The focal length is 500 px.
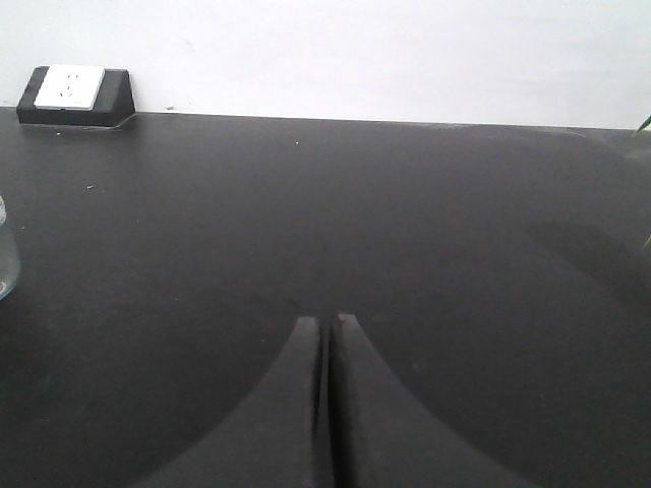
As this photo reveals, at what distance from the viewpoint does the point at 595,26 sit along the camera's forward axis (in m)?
0.79

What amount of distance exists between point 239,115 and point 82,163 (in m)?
0.29

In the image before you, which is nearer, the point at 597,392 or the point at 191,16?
the point at 597,392

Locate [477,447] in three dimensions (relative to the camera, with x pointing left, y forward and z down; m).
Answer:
(-0.085, 0.282, 0.124)

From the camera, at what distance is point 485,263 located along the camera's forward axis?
45.7cm

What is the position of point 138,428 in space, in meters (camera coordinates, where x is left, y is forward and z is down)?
(0.105, 0.287, 0.115)

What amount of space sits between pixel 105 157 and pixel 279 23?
33.5 centimetres

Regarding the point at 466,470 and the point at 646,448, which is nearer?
the point at 466,470

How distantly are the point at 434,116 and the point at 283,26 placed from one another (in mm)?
289

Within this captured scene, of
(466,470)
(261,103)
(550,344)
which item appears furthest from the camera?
(261,103)

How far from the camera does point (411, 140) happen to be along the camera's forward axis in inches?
30.08

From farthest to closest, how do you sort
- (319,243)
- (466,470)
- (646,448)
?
(319,243), (646,448), (466,470)

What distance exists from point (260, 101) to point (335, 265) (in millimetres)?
485

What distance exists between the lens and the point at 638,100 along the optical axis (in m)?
0.84

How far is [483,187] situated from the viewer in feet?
2.03

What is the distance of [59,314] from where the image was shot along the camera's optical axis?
0.37 m

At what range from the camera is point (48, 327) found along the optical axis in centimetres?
36.1

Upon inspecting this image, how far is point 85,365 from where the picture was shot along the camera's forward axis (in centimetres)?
33.0

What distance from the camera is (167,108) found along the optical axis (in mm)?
855

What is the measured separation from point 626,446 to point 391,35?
666 millimetres

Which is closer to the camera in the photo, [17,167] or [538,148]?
[17,167]

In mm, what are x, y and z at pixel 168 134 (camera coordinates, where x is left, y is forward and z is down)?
(232, 752, -138)

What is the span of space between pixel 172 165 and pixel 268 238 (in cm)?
23.4
